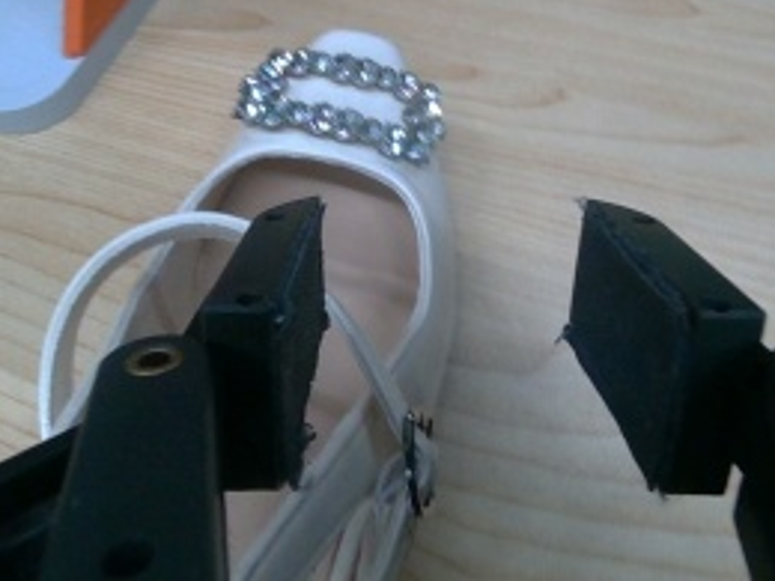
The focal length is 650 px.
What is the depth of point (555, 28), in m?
0.25
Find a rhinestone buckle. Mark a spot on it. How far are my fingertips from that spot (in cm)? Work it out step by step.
Where the fingertips would meet: pixel (437, 272), depth ~ 11.2 cm
Rhinestone buckle: pixel (403, 141), depth ~ 17.2 cm
Ahead = object depth - fingertip depth = 17.2 - 11.2 = 6.0 cm
Right of the fingertips ~ -0.4 cm
Down from the fingertips ~ -3.0 cm
Distance = sqrt(ahead**2 + right**2 + down**2) = sqrt(6.0**2 + (-0.4)**2 + (-3.0)**2) = 6.7 cm
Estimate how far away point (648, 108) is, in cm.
23.5
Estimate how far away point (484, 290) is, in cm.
19.8
